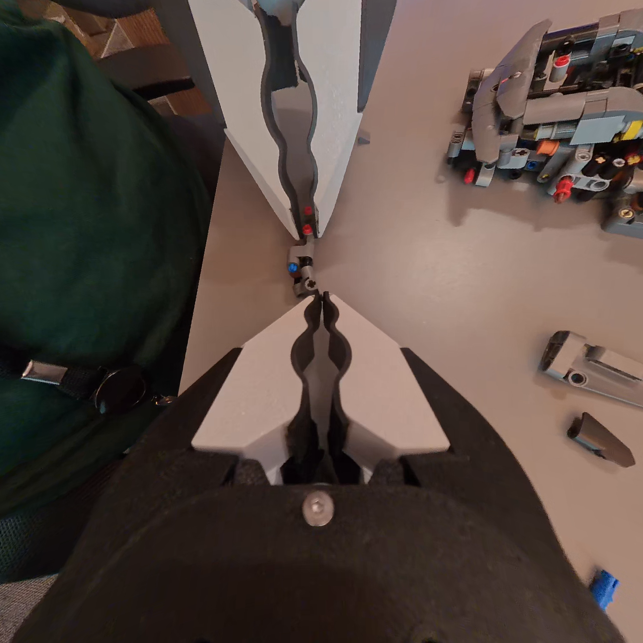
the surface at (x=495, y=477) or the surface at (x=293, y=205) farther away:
The surface at (x=293, y=205)
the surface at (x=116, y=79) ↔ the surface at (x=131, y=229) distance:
399 millimetres
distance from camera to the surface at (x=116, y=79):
378 millimetres
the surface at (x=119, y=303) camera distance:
153 millimetres
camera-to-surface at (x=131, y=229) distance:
160 millimetres
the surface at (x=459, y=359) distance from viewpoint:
149 millimetres
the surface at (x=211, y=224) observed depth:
205 millimetres
